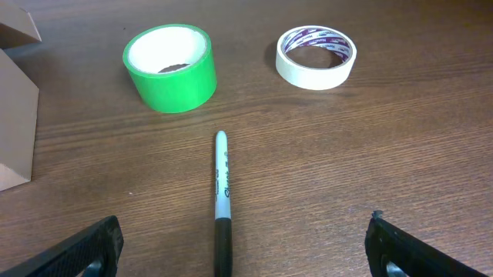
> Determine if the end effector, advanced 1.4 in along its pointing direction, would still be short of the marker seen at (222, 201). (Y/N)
Y
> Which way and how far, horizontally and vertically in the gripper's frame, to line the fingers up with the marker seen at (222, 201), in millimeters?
18 mm to the left, then 56 mm down
